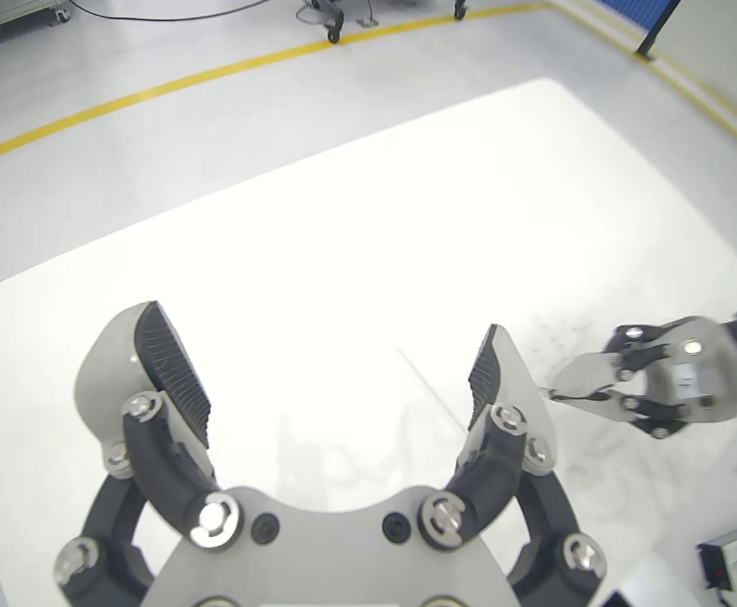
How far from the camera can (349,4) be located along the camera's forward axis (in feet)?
6.96

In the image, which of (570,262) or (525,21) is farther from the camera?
(525,21)

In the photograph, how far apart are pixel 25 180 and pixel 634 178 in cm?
210.2

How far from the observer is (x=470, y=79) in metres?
1.88

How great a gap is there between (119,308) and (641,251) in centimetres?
67.4

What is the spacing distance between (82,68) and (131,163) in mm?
924

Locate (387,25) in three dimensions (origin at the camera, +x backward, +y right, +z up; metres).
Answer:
(-2.061, 0.132, 1.858)

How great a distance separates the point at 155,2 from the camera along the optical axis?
1877mm

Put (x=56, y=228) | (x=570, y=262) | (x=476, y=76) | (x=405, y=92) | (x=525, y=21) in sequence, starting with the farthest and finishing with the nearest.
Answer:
(x=525, y=21) → (x=476, y=76) → (x=405, y=92) → (x=56, y=228) → (x=570, y=262)

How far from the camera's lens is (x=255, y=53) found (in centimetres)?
174.5

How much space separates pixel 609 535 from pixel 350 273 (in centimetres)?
37.9

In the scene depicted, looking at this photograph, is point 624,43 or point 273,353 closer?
point 273,353

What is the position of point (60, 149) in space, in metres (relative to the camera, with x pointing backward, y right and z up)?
(-1.270, -1.442, 0.730)

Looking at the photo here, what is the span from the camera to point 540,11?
2.43m

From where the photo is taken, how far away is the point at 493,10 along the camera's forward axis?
92.19 inches

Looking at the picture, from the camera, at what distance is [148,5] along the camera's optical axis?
1858mm

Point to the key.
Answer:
[545,392]

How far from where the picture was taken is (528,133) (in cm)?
52.1
